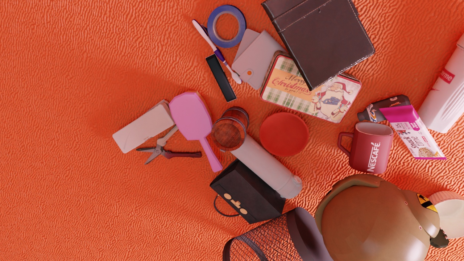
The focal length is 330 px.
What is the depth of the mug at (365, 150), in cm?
78.3
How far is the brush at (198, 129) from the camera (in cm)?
87.1
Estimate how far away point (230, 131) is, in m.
0.78
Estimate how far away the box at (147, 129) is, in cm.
90.8
